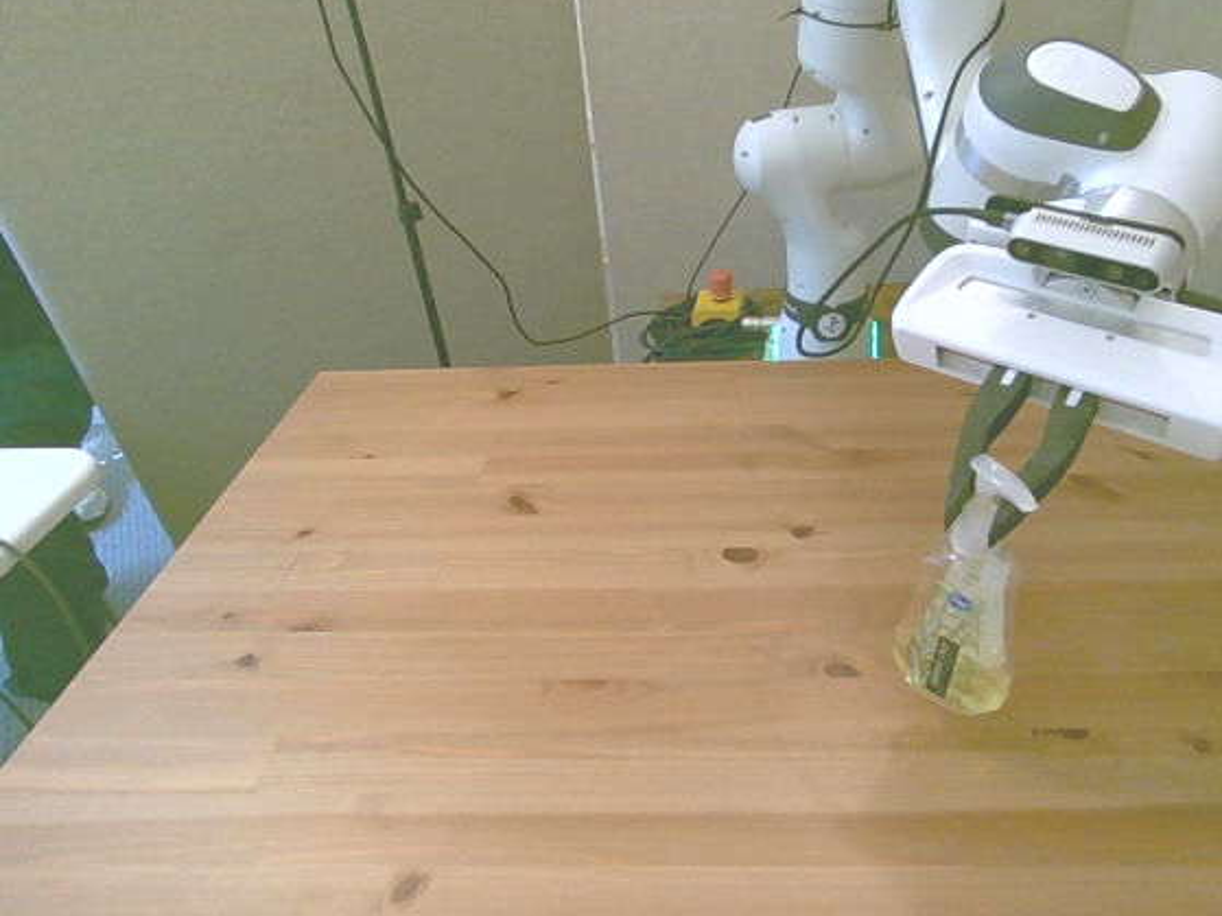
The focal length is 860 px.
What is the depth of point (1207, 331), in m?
0.46
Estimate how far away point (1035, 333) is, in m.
0.49
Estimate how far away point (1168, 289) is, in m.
0.48
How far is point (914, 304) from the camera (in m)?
0.53
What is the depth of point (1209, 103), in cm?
52.6
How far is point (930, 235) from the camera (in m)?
0.64
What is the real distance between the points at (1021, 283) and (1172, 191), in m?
0.10
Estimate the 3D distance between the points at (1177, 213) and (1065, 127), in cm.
8.1
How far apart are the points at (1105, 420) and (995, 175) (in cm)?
17.8
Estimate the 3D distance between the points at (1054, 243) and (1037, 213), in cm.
3.1
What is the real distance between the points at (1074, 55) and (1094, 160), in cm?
6.8
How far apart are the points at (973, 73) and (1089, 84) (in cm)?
18.2
